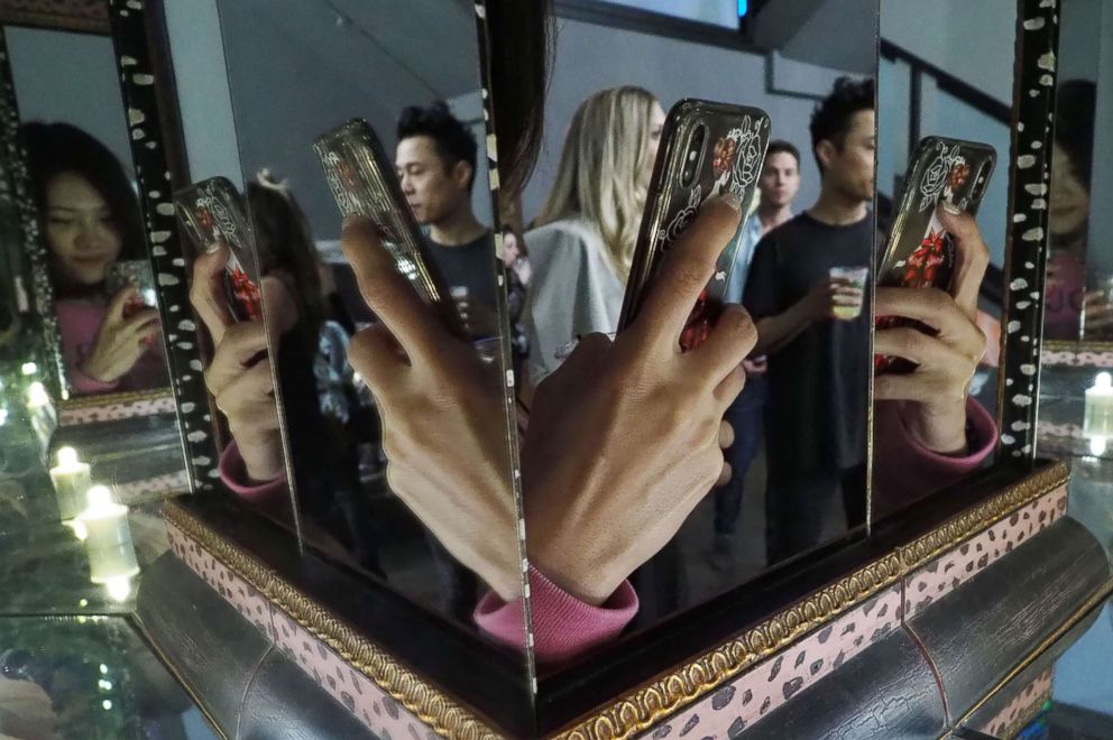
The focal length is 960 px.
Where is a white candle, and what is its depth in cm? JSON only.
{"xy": [108, 538], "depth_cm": 69.8}
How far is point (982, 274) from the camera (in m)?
0.717
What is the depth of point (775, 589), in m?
0.544
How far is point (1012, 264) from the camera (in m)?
0.741
